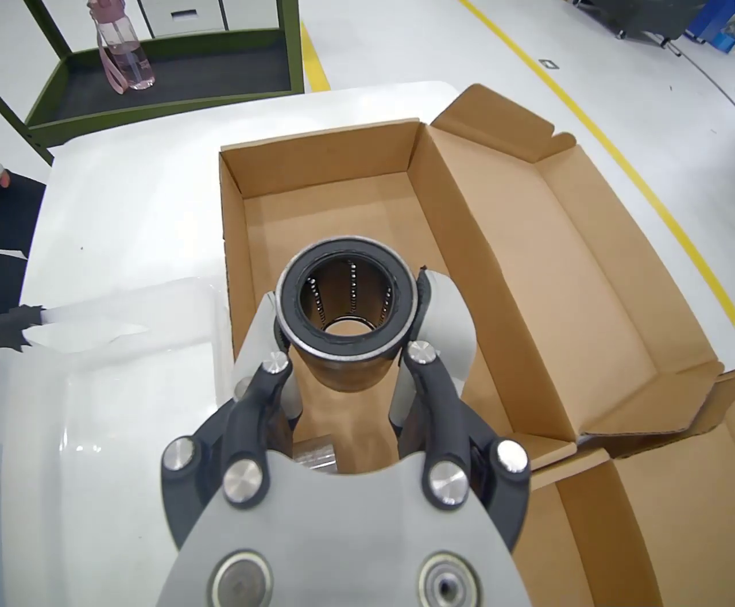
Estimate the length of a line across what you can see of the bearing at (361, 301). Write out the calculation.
Real span ≈ 5.4 cm
Edge pixels: (295, 348), (408, 268)
Span in pixels = √((408 − 295)² + (348 − 268)²) = 138 px
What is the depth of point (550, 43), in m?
1.574
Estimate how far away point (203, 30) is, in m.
1.176
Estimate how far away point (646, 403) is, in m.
0.189
